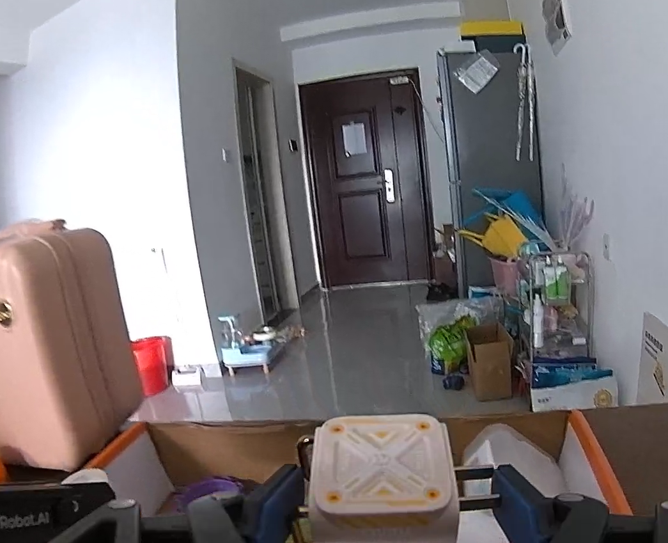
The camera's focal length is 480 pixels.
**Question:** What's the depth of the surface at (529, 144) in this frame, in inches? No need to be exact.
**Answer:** 103

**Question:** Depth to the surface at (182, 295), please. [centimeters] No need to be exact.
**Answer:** 278

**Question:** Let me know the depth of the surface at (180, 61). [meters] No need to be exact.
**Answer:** 2.56

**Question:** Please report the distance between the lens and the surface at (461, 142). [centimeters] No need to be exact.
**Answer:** 272

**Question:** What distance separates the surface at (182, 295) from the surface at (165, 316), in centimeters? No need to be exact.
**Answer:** 20

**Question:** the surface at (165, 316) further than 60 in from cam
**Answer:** Yes.

